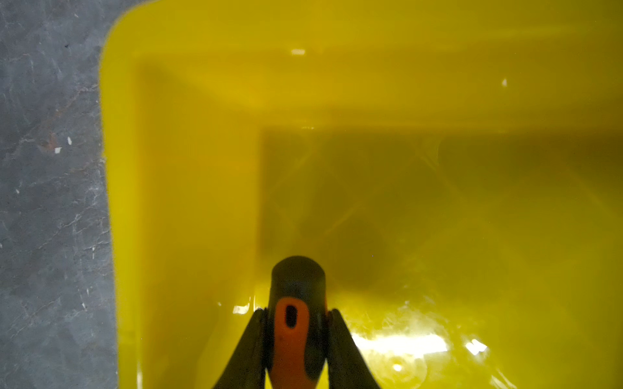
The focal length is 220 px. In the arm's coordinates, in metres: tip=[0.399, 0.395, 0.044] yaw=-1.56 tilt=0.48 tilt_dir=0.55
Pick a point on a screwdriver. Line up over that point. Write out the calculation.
Screwdriver: at (291, 336)
Spot straight below the gripper: (297, 318)
Offset right in the picture ≈ 0.003 m
Offset up in the picture ≈ 0.006 m (as if seen from straight overhead; perspective puts the point's pixel below the landing spot)
Picture right, in the arm's axes = (cos(yaw), sin(yaw)) = (cos(-1.56), sin(-1.56)) = (0.011, -1.000)
Picture up, in the arm's axes = (-sin(yaw), cos(yaw)) = (1.000, 0.011)
Move = offset right × picture right + offset up × picture up = 0.003 × (0.011, -1.000) + 0.006 × (1.000, 0.011) = (0.006, -0.003) m
Target = tip + move = (0.399, 0.395) + (0.006, -0.003) = (0.405, 0.392) m
Distance to move = √(0.006² + (-0.003)²) = 0.007 m
Lined up already (within 0.02 m)? 0.007 < 0.02, so yes
